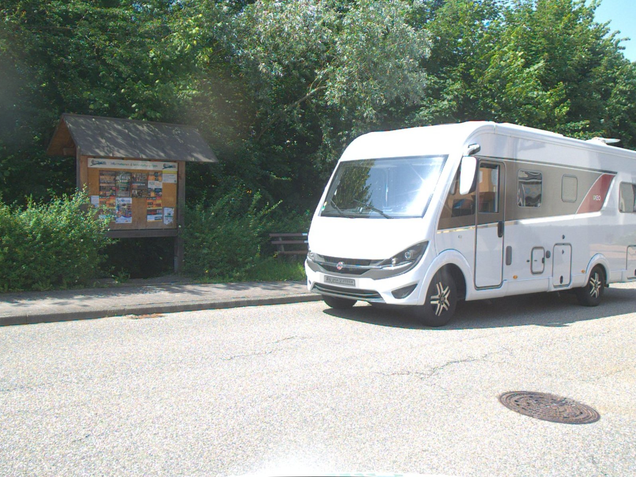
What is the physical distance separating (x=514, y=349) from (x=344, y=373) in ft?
7.92

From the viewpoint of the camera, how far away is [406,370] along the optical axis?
6051 millimetres

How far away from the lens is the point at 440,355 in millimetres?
6734

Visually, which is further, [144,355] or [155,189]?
[155,189]

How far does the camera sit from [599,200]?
11.2 meters

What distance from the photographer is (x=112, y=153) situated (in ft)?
33.7

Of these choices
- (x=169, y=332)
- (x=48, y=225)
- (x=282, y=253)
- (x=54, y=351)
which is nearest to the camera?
(x=54, y=351)

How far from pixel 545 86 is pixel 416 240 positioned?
13.9 m

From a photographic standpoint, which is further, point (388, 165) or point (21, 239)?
point (388, 165)

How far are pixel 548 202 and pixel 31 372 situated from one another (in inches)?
307

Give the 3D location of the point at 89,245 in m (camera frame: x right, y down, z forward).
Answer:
(-3.39, 0.10, 9.51)

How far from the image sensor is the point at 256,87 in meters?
16.5

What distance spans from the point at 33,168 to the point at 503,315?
843 centimetres

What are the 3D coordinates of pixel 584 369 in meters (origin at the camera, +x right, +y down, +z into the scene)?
(2.72, 1.28, 6.57)

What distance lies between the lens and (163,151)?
434 inches

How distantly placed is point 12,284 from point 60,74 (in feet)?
18.6

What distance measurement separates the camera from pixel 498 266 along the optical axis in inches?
360

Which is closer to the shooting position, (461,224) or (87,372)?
(87,372)

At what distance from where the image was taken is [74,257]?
370 inches

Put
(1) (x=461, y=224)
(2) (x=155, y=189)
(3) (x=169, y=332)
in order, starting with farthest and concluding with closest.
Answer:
(2) (x=155, y=189) → (1) (x=461, y=224) → (3) (x=169, y=332)

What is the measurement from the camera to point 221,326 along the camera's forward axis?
790cm

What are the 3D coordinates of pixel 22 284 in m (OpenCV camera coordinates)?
(-4.15, 0.61, 9.01)

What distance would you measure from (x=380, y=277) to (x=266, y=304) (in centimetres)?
213
